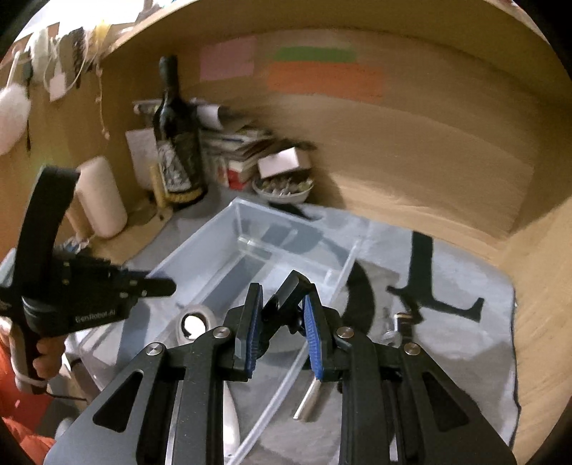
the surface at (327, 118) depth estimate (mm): 342
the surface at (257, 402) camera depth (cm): 16.1
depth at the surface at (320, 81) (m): 0.303
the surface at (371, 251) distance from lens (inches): 12.2
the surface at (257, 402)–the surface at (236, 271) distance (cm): 16.8
